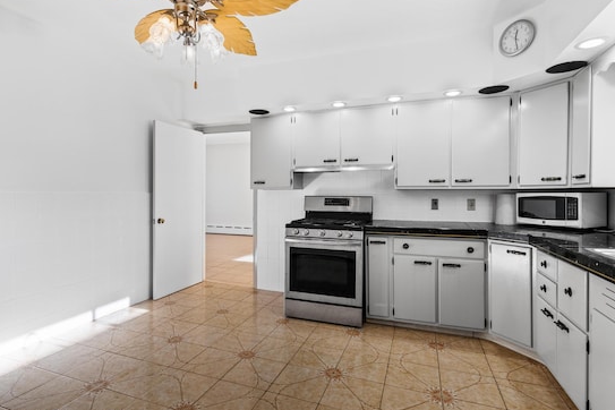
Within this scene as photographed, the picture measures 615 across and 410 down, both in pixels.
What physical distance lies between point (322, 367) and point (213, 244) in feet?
19.1

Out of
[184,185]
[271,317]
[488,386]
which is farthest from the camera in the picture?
[184,185]

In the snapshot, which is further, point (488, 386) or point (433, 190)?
point (433, 190)

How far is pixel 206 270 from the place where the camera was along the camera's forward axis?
5.31 m

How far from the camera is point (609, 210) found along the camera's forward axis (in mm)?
2696

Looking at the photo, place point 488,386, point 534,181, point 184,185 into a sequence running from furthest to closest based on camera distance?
point 184,185
point 534,181
point 488,386

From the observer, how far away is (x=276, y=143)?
146 inches

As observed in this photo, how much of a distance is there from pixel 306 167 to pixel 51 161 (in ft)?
7.70

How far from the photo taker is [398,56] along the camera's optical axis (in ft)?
10.3

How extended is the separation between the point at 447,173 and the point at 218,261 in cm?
424

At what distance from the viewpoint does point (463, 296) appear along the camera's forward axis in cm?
291

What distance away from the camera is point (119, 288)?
3.50 m

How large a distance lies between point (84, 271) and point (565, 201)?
422cm

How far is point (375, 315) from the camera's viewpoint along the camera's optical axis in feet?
10.4

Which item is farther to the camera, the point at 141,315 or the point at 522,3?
the point at 141,315

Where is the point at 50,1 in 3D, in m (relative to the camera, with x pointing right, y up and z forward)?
(-1.94, 1.54, 2.41)

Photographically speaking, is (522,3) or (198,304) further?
(198,304)

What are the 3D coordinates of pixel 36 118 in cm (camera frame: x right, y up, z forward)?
(-226, 73, 268)

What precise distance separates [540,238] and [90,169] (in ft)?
12.7

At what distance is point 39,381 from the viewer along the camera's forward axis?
7.15 ft

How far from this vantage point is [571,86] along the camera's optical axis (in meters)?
2.57

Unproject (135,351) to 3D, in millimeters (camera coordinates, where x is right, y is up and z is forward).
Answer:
(-1362, -1156, 2607)

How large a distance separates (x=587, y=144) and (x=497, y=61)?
0.94 meters
